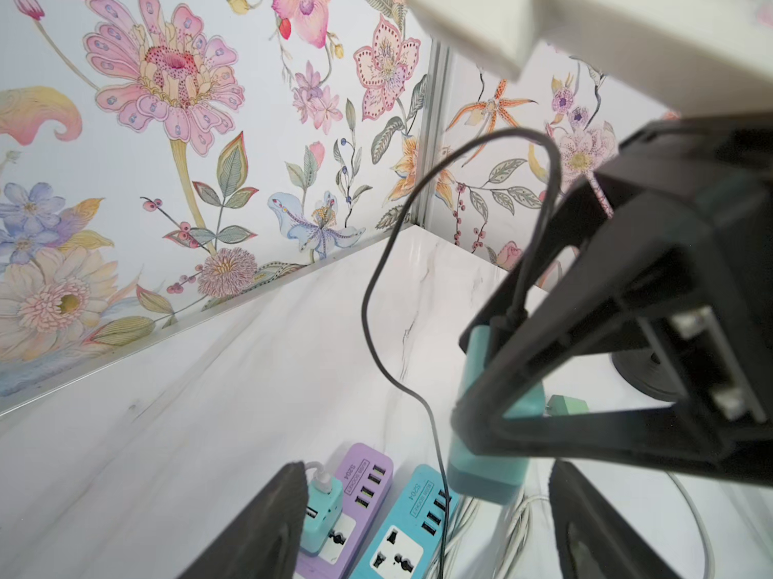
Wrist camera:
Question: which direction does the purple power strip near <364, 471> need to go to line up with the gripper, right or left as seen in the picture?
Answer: Right.

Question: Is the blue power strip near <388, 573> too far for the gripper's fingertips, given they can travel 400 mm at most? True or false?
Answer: False.

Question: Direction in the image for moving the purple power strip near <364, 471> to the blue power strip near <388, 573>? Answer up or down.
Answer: Down.

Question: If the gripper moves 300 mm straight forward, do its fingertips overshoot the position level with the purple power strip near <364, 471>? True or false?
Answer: True.

